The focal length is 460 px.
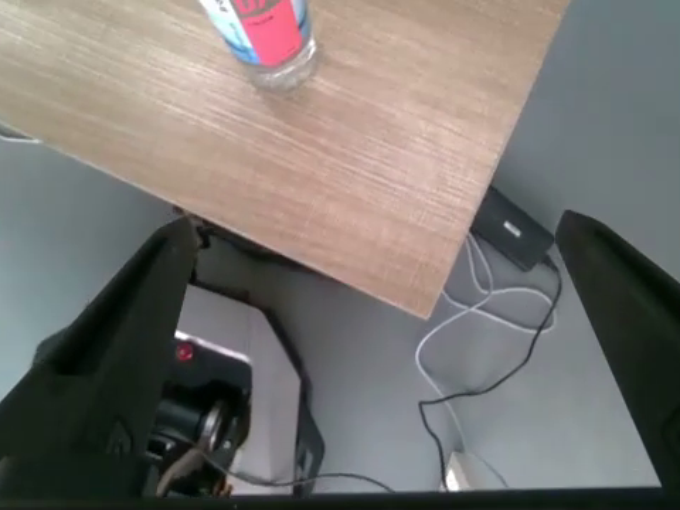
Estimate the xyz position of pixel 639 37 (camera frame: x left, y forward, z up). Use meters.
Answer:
(-0.665, 1.015, 0.484)

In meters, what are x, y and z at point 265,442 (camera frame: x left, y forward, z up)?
(0.127, 0.784, -0.321)

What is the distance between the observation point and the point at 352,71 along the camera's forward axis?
0.33 meters

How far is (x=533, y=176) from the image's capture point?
1.01m

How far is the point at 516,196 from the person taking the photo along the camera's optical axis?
1.01 metres

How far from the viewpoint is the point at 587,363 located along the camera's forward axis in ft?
3.17

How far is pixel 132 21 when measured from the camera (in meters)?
0.35

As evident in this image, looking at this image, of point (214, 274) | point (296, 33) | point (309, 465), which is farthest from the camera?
point (214, 274)

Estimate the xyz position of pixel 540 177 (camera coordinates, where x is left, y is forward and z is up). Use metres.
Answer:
(-0.438, 1.007, 0.169)

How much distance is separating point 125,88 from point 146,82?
0.056 feet

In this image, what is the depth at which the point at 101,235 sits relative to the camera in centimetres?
108.0

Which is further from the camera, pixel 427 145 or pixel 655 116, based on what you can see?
pixel 655 116

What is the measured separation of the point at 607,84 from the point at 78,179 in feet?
4.06

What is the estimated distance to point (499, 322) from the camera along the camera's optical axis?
990 mm

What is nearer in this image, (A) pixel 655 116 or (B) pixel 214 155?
(B) pixel 214 155

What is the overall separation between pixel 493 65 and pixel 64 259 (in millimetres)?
1091

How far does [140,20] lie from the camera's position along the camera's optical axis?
347mm

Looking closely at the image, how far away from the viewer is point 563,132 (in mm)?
1011

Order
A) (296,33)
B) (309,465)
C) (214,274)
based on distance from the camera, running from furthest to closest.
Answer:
(214,274), (309,465), (296,33)

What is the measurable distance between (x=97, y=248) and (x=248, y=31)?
987 mm

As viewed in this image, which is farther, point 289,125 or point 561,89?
point 561,89

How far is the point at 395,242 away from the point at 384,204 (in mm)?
28

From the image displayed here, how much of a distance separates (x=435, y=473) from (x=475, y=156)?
2.847ft
